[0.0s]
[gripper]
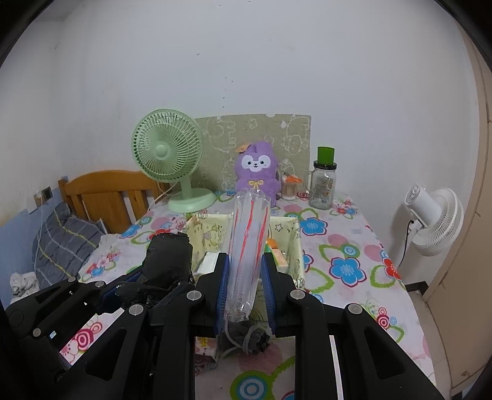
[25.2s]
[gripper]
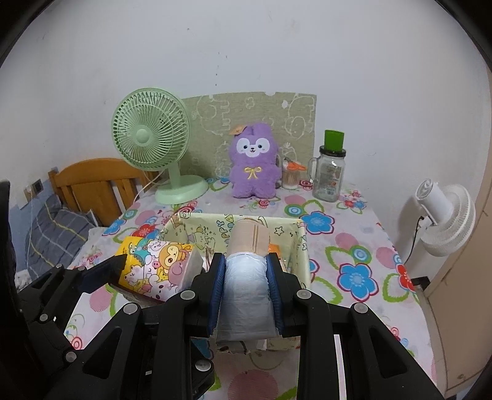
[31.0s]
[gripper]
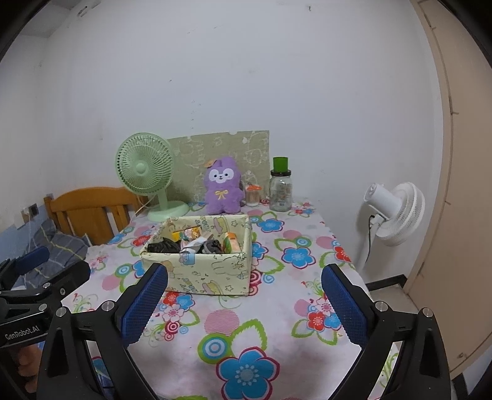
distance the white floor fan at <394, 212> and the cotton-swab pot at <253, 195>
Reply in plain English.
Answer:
The 3D distance between the white floor fan at <394, 212> and the cotton-swab pot at <253, 195> comes to 58.3 centimeters.
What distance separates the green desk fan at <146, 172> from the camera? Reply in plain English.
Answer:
The camera is separated from the green desk fan at <146, 172> by 54.2 centimeters.
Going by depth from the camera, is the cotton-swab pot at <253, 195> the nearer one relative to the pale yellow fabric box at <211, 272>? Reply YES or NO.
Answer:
NO
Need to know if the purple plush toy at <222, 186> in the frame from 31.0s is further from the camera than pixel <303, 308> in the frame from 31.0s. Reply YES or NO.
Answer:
YES
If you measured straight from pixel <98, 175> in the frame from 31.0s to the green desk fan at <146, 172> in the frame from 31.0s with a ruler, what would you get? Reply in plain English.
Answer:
Measured in 3D, the distance from pixel <98, 175> in the frame from 31.0s to the green desk fan at <146, 172> in the frame from 31.0s is 50.1 centimeters.
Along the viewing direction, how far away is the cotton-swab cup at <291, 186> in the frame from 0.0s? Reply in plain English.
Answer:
The camera's distance to the cotton-swab cup at <291, 186> in the frame from 0.0s comes out to 60.2 centimeters.
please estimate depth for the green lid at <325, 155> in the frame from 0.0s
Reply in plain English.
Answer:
Judging by eye, the green lid at <325, 155> in the frame from 0.0s is 48.8 centimeters from the camera.
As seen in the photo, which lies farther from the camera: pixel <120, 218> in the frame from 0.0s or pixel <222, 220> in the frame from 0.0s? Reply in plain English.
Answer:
Between pixel <120, 218> in the frame from 0.0s and pixel <222, 220> in the frame from 0.0s, the more distant from the lens is pixel <120, 218> in the frame from 0.0s.
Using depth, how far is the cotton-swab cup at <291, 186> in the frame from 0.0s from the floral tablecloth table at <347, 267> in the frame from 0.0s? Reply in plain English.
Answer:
Taking depth into account, the cotton-swab cup at <291, 186> in the frame from 0.0s and the floral tablecloth table at <347, 267> in the frame from 0.0s are 34.0 centimeters apart.
